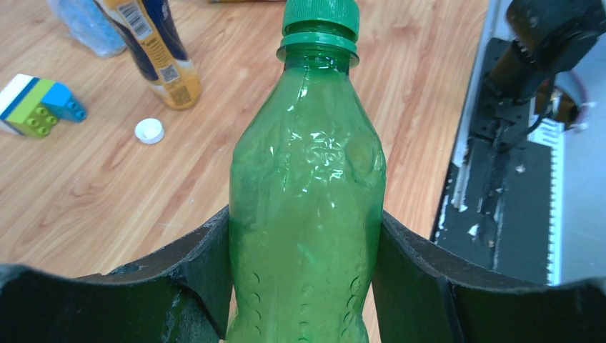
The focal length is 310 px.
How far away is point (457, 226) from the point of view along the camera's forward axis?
13.31 inches

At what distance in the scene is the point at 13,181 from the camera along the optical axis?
335 millimetres

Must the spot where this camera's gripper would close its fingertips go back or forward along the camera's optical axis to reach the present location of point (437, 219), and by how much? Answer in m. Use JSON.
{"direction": "forward", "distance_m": 0.194}

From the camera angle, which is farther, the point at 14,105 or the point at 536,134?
the point at 536,134

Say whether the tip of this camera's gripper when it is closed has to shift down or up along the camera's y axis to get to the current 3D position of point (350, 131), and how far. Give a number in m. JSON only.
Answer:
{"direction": "up", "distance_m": 0.032}

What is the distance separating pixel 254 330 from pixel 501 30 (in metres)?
0.58

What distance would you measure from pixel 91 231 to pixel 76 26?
0.935 ft

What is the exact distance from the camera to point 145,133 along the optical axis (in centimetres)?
36.2

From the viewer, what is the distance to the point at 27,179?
0.34 meters

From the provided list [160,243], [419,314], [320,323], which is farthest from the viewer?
[160,243]

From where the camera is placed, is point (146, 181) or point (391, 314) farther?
point (146, 181)

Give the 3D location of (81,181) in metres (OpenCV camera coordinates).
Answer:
(-0.253, 0.007, 0.339)

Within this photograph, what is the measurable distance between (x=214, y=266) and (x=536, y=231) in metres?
0.37

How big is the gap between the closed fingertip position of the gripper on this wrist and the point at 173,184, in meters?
0.24

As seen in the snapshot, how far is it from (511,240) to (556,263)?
4.8 centimetres

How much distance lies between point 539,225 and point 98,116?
0.53 metres

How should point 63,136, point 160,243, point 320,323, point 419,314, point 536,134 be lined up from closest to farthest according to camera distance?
point 419,314
point 320,323
point 160,243
point 63,136
point 536,134

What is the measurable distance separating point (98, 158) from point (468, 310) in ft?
1.33

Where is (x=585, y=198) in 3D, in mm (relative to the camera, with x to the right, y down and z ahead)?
(326, 28, 359)

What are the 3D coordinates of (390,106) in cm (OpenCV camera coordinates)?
(10.9, -9.0, 41.1)

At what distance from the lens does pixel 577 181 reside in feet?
1.21

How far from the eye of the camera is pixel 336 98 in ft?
0.35

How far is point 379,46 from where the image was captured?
0.47 meters

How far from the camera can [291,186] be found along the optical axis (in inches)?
3.82

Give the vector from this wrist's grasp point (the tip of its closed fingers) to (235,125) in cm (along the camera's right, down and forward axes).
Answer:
(-9.0, -7.8, 23.5)

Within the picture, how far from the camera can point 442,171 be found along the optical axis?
36.9 cm

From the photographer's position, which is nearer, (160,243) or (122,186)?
(160,243)
